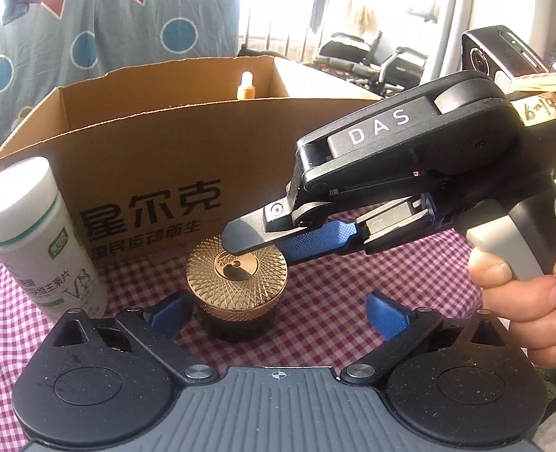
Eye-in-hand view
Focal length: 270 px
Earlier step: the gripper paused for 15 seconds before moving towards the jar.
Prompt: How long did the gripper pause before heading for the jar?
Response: It paused for 15 seconds.

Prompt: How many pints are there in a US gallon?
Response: Eight pints

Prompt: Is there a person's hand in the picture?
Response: Yes, part of a hand can be seen at the right edge.

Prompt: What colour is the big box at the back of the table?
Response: The box is brown.

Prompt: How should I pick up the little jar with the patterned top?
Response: Grip it gently around its sides and lift it straight up so it doesn't tip.

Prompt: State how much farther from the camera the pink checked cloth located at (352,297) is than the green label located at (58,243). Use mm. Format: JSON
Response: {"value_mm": 90}

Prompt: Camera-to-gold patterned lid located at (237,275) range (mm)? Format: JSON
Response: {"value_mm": 126}

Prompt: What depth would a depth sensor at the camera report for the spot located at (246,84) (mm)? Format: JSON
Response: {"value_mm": 262}

